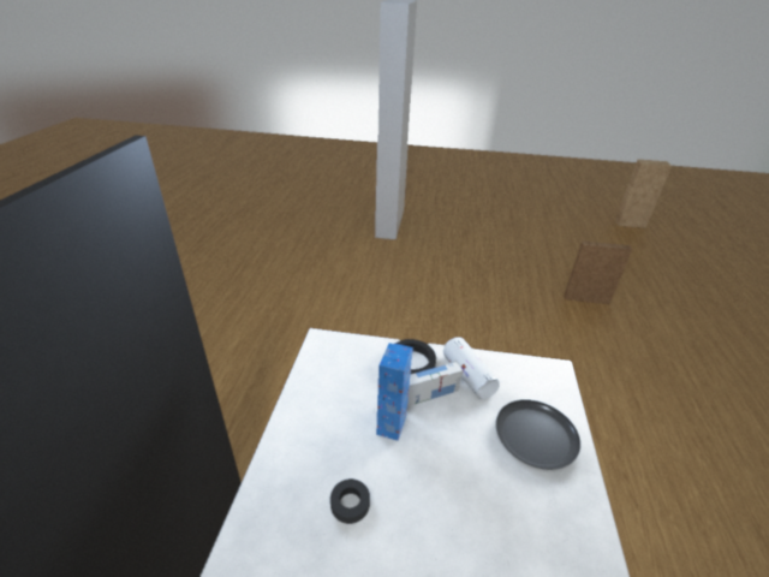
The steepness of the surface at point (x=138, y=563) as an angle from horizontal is 90 deg.
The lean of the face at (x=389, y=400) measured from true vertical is 0 deg.
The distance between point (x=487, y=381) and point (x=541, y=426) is 12.4 centimetres.
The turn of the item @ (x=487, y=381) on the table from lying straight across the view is 65 deg.
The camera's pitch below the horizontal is 35 deg.
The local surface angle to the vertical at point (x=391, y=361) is 88 deg.
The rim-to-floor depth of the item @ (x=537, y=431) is 1.2 centimetres.
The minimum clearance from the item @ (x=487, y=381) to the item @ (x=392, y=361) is 13.8 centimetres.
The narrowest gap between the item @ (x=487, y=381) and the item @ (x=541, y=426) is 3.2 centimetres.
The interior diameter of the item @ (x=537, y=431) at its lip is 14.4 centimetres.
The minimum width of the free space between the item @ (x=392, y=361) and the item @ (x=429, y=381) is 1.6 centimetres.
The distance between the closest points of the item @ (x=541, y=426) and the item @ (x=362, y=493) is 24.6 centimetres.
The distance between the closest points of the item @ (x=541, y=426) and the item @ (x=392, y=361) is 16.1 centimetres.
